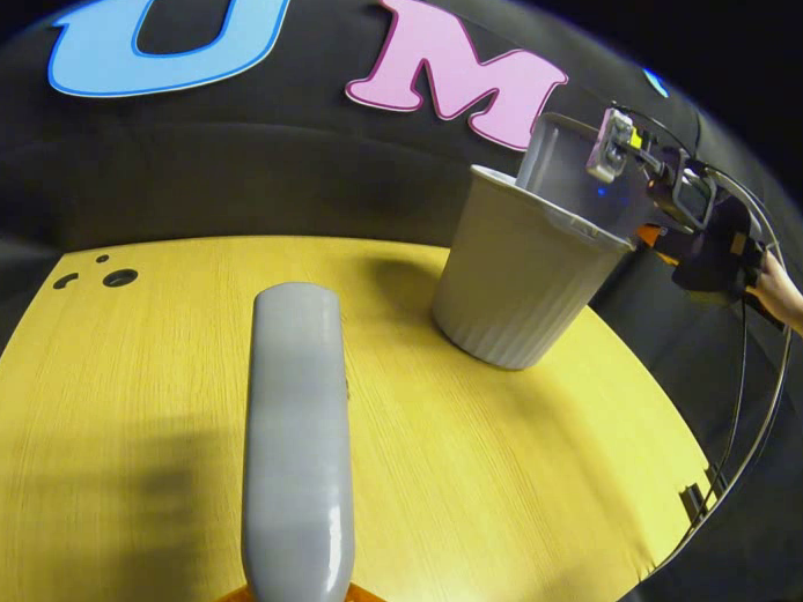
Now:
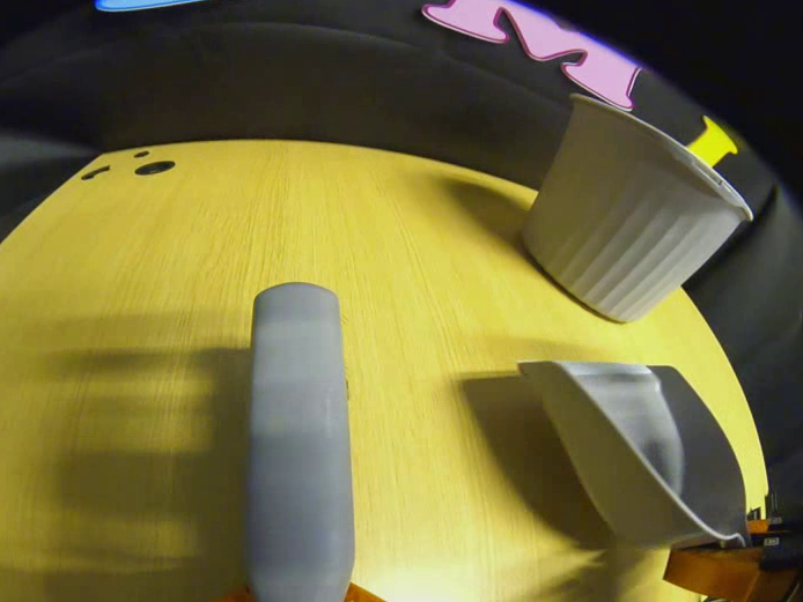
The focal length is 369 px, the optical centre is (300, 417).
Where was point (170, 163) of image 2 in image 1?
[133, 272]
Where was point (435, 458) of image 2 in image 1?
[380, 506]
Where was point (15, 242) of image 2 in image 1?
[10, 349]
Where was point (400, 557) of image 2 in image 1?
[369, 573]
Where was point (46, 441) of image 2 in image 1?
[104, 529]
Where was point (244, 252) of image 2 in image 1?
[218, 366]
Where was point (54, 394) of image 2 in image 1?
[100, 493]
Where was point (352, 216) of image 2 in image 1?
hidden
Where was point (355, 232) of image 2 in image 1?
hidden
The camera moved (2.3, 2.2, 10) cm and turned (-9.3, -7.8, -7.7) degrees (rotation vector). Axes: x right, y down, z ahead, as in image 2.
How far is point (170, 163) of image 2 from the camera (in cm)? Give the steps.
In image 1: (133, 272)
Lens distortion: too large to triangulate
Depth by eye ≈ 36.1 cm
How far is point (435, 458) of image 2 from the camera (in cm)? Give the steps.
In image 1: (380, 506)
Lens distortion: too large to triangulate
Depth by eye ≈ 19.9 cm
